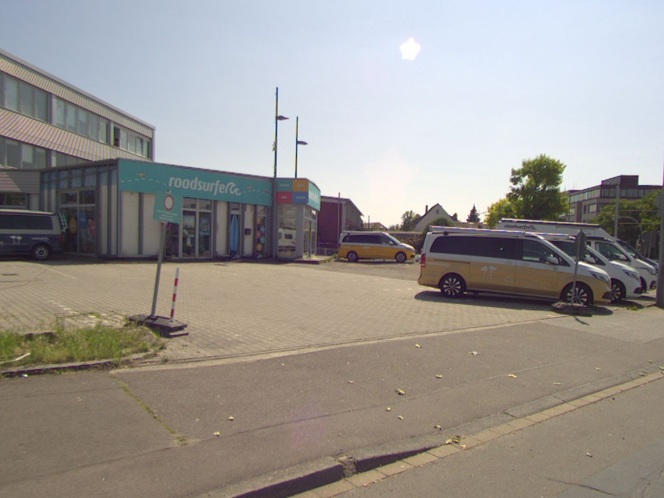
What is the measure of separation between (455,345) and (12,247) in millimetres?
19083

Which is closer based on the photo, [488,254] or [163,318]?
[163,318]

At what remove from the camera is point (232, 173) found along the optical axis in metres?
26.5

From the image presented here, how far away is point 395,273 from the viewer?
907 inches

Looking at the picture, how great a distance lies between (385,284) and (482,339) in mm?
8862

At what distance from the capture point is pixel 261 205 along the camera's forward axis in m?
28.5

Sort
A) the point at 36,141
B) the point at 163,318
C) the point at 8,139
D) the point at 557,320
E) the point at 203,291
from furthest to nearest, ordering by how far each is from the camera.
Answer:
the point at 36,141, the point at 8,139, the point at 203,291, the point at 557,320, the point at 163,318

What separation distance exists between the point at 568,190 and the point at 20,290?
67.0 m

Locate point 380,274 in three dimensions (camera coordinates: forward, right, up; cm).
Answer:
(2170, 203, -104)

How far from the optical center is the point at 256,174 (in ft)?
91.3

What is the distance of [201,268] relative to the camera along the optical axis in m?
19.9

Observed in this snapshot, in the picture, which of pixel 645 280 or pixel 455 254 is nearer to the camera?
pixel 455 254

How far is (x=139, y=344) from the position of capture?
616 centimetres

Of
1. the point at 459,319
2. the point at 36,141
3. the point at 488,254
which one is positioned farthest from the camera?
the point at 36,141

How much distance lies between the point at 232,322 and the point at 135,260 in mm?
14460

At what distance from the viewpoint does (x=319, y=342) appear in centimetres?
741

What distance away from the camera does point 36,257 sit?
20697 mm

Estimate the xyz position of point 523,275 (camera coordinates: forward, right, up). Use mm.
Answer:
(14148, 5157, -693)

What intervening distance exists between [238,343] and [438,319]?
4.67 m

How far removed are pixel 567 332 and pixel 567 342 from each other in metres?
0.99

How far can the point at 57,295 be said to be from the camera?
34.1ft

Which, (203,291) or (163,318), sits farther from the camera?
(203,291)

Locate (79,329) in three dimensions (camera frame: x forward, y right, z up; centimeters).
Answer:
(634, -318, -97)
